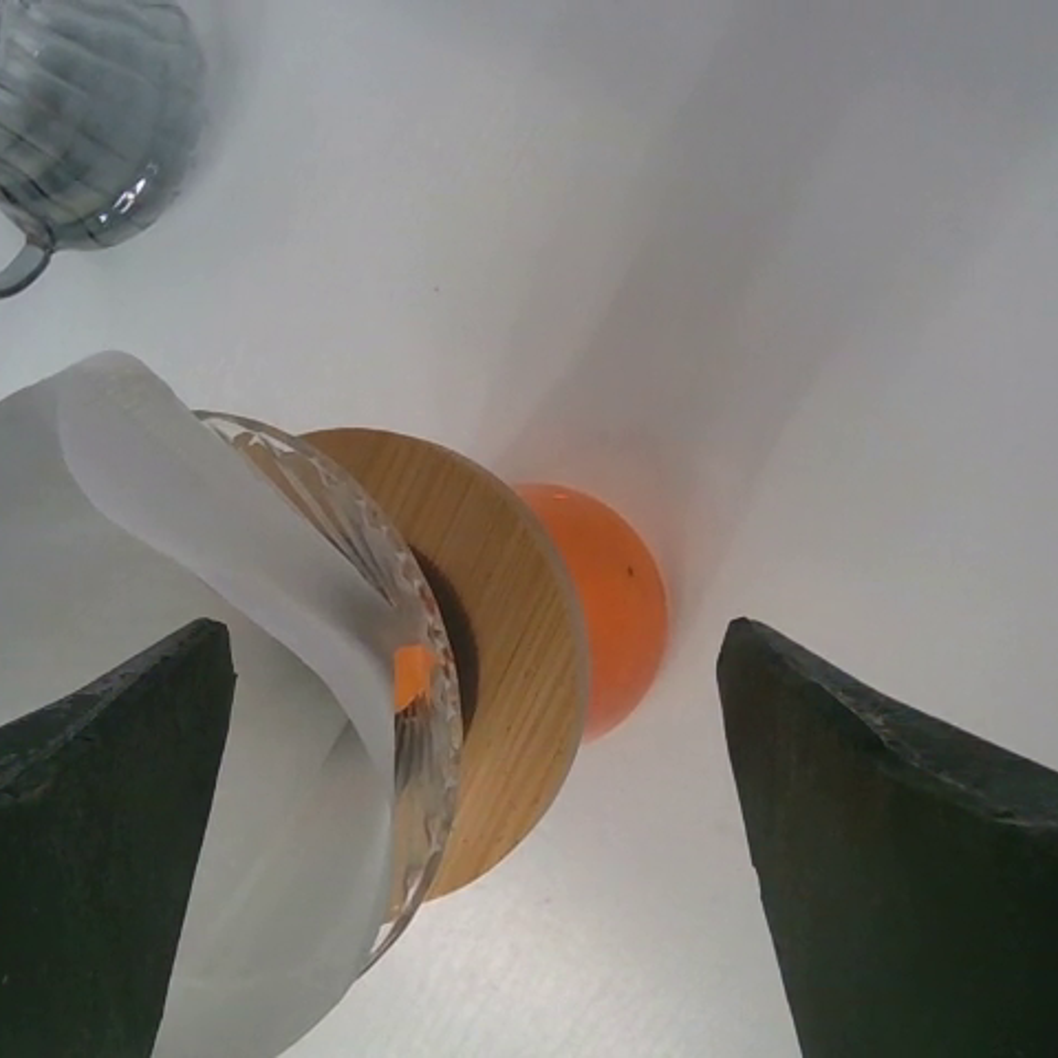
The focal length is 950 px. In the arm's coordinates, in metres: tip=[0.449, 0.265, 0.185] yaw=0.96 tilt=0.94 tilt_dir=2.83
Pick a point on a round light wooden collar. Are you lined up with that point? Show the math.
Round light wooden collar: at (474, 534)
Where the gripper would land if lowered vertically: (476, 636)
Offset right in the picture ≈ -0.015 m
Offset up in the picture ≈ 0.015 m
Picture right, in the arm's axes = (cos(yaw), sin(yaw)) = (cos(0.96), sin(0.96)) = (0.574, 0.819)
Picture up, in the arm's axes = (-sin(yaw), cos(yaw)) = (-0.819, 0.574)
Move = offset right * picture right + offset up * picture up = -0.015 * (0.574, 0.819) + 0.015 * (-0.819, 0.574) = (-0.021, -0.004) m
New position = tip + move = (0.449, 0.265) + (-0.021, -0.004) = (0.428, 0.261) m
Length of the move = sqrt((-0.021)^2 + (-0.004)^2) = 0.021 m
Lined up (within 0.02 m)? 0.021 >= 0.02, so no
